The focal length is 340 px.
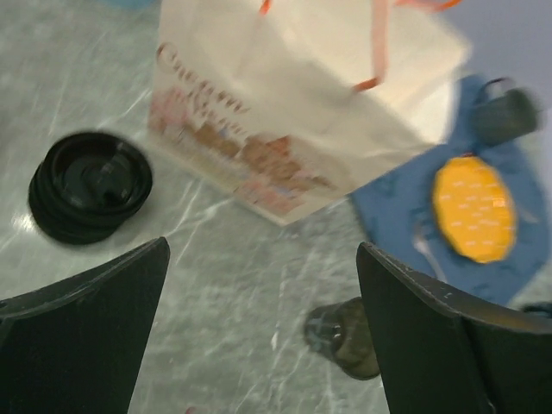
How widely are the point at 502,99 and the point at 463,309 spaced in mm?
713

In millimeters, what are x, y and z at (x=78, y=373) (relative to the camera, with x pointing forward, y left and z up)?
(83, 49, -41)

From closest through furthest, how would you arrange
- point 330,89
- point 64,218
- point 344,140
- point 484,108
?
point 330,89 < point 344,140 < point 64,218 < point 484,108

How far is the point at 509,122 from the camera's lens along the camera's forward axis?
24.33 inches

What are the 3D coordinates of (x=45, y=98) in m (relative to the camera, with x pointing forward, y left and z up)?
(0.391, 0.269, 0.129)

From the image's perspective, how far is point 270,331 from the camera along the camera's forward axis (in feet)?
1.412

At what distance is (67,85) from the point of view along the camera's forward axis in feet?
1.326

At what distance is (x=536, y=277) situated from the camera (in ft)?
2.167

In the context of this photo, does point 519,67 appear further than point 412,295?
Yes

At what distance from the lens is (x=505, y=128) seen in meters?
0.629

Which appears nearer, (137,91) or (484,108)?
(137,91)

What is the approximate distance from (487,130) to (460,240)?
0.784 ft

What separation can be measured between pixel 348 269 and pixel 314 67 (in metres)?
0.348

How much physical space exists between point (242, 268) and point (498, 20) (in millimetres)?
644

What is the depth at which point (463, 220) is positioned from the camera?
60.0 cm

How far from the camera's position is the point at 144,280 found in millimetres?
124

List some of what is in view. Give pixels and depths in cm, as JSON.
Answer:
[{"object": "cup", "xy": [345, 336], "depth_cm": 36.0}, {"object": "bag", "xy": [293, 103], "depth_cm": 24.1}]

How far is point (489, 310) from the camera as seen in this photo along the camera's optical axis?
79 mm
